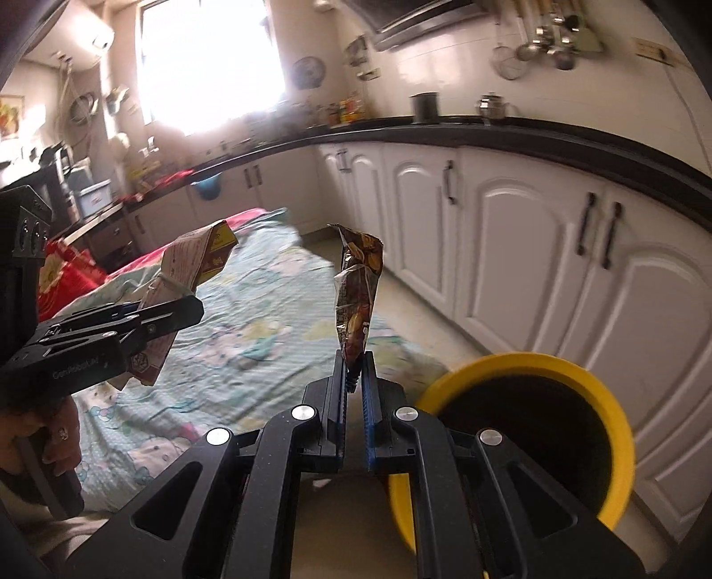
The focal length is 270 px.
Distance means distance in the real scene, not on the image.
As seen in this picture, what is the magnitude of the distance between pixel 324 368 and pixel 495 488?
0.225 meters

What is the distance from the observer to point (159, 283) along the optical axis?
0.142m

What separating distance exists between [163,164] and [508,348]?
7.631 ft

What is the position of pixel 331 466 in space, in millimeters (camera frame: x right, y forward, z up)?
(-6, 67, -51)

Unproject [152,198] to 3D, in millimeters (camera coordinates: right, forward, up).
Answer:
(-1221, 1258, 567)

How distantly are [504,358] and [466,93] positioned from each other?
130.8 cm

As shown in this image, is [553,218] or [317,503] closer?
[317,503]

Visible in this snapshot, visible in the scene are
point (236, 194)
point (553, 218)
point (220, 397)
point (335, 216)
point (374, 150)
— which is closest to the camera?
point (220, 397)

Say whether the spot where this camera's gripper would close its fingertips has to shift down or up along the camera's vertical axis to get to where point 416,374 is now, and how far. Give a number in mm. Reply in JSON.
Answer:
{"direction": "down", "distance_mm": 52}

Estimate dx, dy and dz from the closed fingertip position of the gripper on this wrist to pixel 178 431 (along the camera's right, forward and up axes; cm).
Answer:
(-17.8, 7.8, -10.4)

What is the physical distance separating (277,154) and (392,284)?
3.481 ft

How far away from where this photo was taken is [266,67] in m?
1.556

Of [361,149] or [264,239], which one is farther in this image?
[361,149]

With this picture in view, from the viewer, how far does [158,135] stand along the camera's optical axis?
145.5 centimetres

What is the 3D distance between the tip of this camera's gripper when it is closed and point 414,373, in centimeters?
17.1

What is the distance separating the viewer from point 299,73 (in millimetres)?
1652

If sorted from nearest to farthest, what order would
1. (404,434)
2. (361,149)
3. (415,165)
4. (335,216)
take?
(404,434)
(415,165)
(361,149)
(335,216)

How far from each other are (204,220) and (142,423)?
5.077 ft

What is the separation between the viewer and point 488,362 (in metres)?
0.289

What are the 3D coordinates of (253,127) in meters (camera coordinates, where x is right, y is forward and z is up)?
(-0.785, 1.753, 1.292)

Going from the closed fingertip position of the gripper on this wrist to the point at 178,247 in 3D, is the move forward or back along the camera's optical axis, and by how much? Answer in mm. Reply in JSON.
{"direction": "forward", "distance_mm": 24}

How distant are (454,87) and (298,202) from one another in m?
1.187

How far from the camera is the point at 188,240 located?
0.153 m

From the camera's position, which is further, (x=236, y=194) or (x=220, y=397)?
(x=236, y=194)

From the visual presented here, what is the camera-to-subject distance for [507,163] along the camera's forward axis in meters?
0.482

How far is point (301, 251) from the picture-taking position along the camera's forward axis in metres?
0.488

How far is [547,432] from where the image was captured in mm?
270
